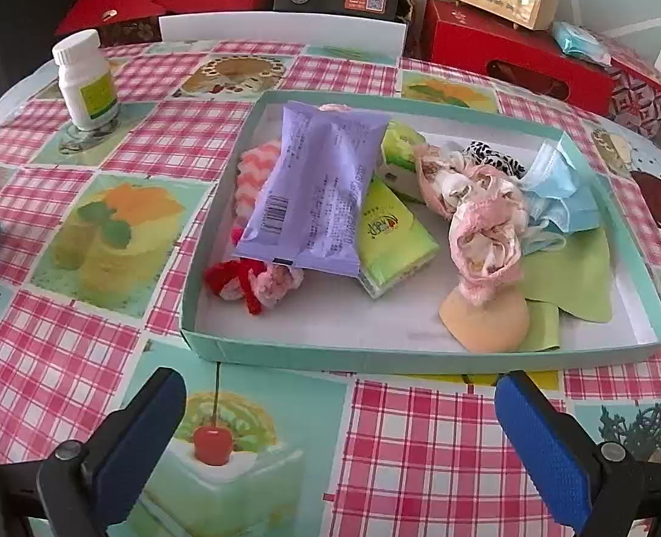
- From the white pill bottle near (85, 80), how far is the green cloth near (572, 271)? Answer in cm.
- approx. 45.1 centimeters
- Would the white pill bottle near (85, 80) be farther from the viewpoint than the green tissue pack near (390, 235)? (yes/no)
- yes
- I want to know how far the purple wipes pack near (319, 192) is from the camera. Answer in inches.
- approx. 7.5 inches
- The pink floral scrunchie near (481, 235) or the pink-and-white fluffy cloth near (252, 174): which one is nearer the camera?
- the pink floral scrunchie
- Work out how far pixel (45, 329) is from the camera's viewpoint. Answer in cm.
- approx. 18.6 centimeters
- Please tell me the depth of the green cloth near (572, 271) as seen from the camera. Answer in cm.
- approx. 21.6 centimeters
